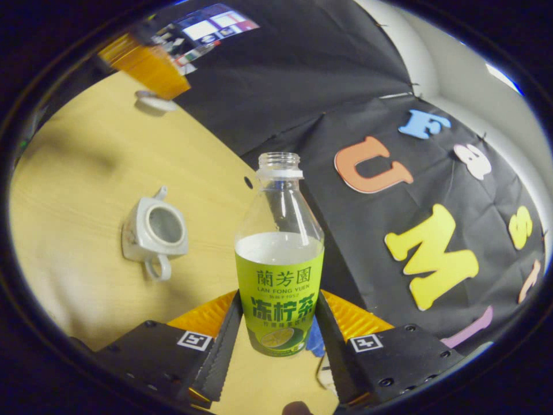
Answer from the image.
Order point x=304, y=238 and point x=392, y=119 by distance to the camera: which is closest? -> Point x=304, y=238
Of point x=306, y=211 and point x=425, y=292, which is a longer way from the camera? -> Point x=425, y=292
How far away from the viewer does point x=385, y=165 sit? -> About 699mm
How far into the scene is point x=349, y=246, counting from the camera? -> About 590mm
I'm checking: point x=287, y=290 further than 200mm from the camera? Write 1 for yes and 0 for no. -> 0
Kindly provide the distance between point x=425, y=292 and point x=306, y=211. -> About 631mm
